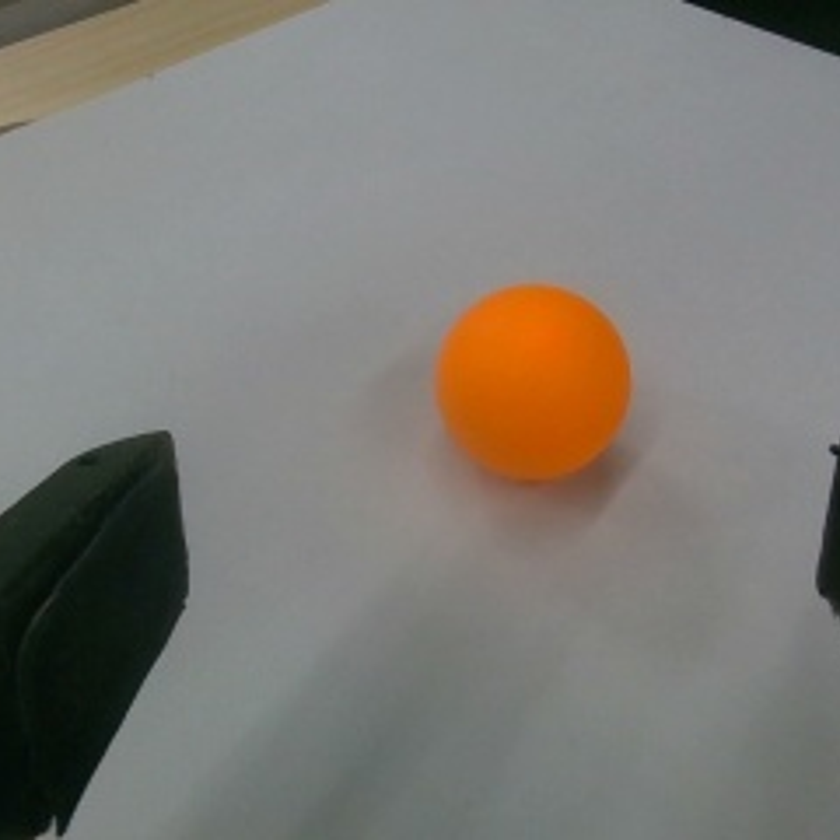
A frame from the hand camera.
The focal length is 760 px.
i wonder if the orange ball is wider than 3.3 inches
no

